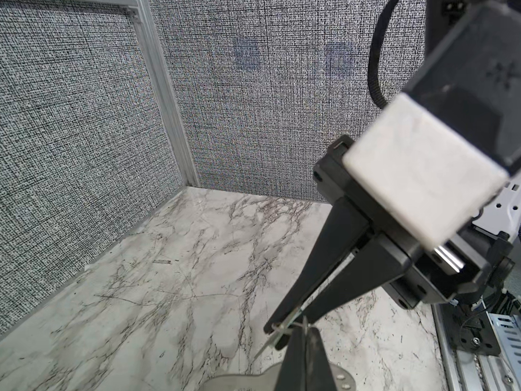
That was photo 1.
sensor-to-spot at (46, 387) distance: 39.9 centimeters
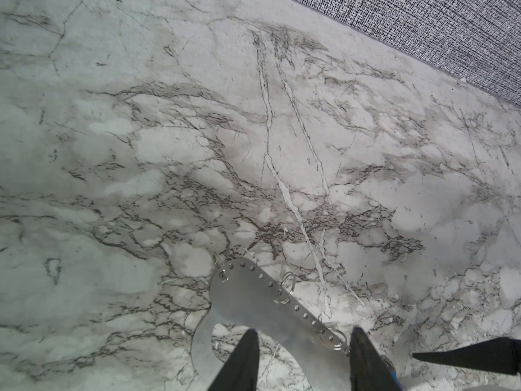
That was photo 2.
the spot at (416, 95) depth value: 35.9 centimeters
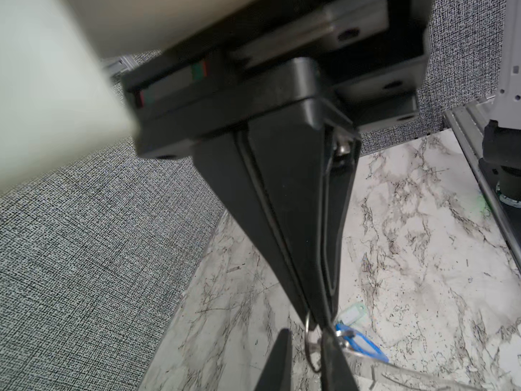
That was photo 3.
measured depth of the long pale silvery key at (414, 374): 26.9 centimeters
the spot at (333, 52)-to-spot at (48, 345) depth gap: 43.8 centimeters
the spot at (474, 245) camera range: 32.2 centimeters
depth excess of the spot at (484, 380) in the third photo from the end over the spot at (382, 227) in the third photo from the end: 16.7 centimeters
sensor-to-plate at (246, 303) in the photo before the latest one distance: 19.5 centimeters
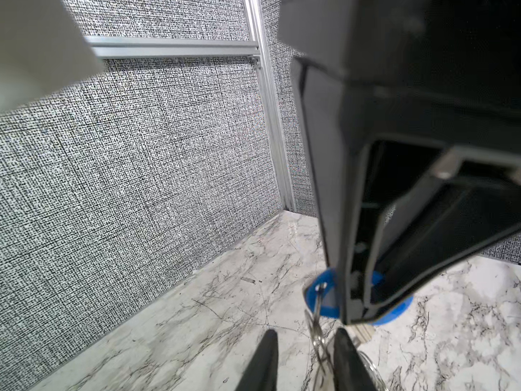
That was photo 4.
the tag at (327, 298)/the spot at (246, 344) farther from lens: the spot at (246, 344)
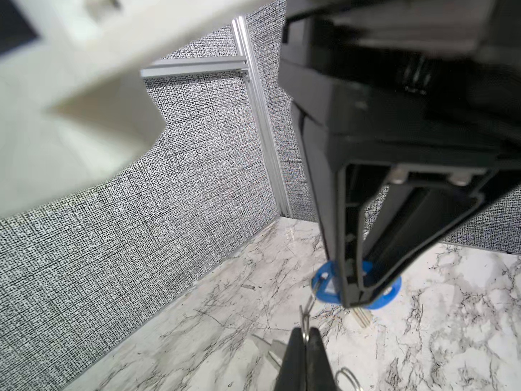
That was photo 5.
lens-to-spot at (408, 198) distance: 8.4 centimeters
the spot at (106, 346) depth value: 56.3 centimeters
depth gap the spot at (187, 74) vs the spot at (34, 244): 13.3 centimeters
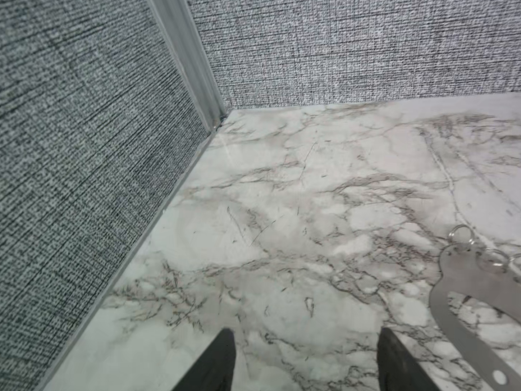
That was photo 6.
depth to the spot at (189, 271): 26.6 centimeters
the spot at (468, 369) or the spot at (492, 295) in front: the spot at (468, 369)
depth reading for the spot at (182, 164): 48.6 centimeters
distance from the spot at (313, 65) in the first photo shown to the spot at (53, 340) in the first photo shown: 71.1 centimeters
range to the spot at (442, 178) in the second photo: 31.2 centimeters
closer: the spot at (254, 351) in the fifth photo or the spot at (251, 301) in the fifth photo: the spot at (254, 351) in the fifth photo
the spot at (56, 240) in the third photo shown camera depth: 55.8 centimeters
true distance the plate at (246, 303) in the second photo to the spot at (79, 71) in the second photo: 22.1 centimeters
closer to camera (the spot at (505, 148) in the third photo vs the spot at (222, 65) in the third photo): the spot at (222, 65) in the third photo
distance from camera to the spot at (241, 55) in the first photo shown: 64.1 centimeters
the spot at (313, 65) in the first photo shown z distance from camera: 58.0 centimeters
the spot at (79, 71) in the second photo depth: 22.7 centimeters
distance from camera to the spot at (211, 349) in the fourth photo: 42.2 centimeters
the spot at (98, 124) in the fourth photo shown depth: 52.5 centimeters
